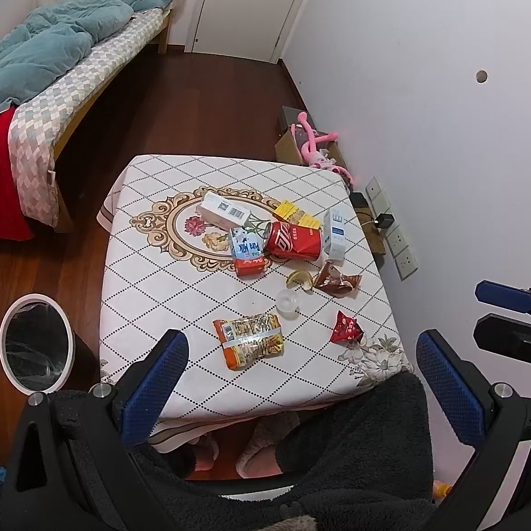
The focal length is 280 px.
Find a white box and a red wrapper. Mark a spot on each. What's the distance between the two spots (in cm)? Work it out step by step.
White box: at (225, 211), depth ~ 50.6 cm
Red wrapper: at (347, 328), depth ~ 46.4 cm
Offset in the image plane ~ 30.5 cm
Depth offset = 50.6 - 46.4 = 4.2 cm
Straight-line distance = sqrt(offset in the image plane**2 + depth offset**2) = sqrt(30.5**2 + 4.2**2) = 30.8 cm
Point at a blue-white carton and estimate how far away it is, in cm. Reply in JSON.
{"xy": [335, 233], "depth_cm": 57.9}
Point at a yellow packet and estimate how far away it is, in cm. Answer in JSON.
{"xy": [297, 214], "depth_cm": 59.7}
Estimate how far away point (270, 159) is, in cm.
138.5
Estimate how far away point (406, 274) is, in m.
0.915
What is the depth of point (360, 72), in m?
1.147
